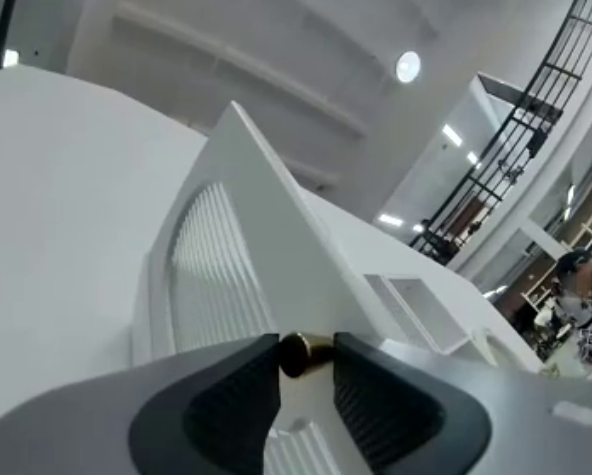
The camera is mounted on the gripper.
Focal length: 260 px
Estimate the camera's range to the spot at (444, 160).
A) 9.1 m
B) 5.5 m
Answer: B
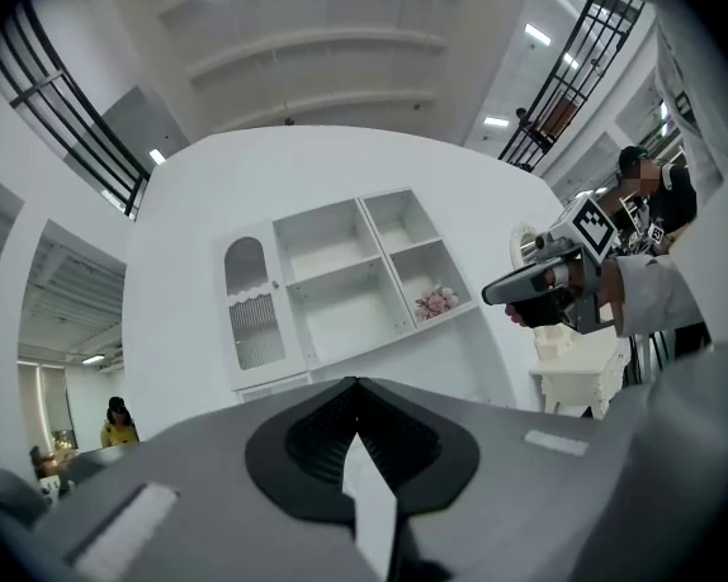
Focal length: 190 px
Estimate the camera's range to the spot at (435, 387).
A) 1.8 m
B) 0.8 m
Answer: B
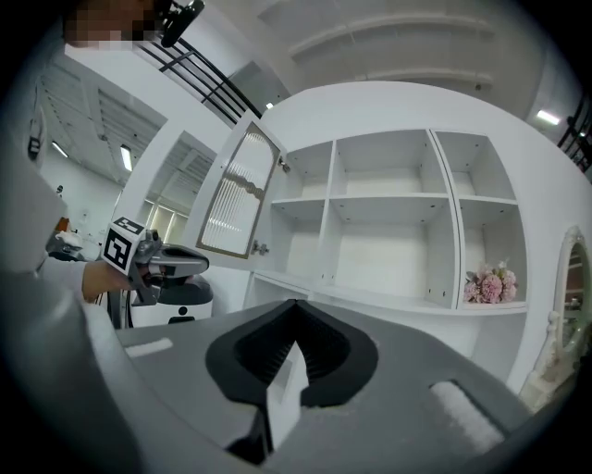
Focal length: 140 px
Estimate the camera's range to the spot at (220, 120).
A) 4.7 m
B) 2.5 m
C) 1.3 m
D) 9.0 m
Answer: C
